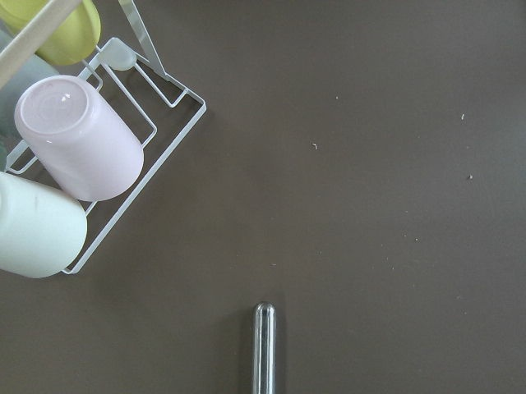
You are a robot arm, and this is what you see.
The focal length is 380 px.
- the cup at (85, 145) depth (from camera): 26.4 centimeters
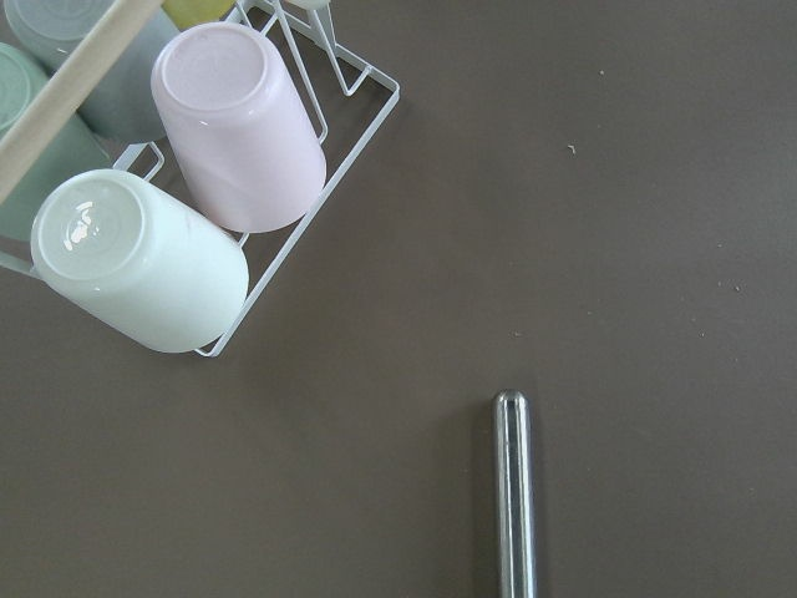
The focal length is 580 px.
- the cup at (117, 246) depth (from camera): 23.4 centimeters
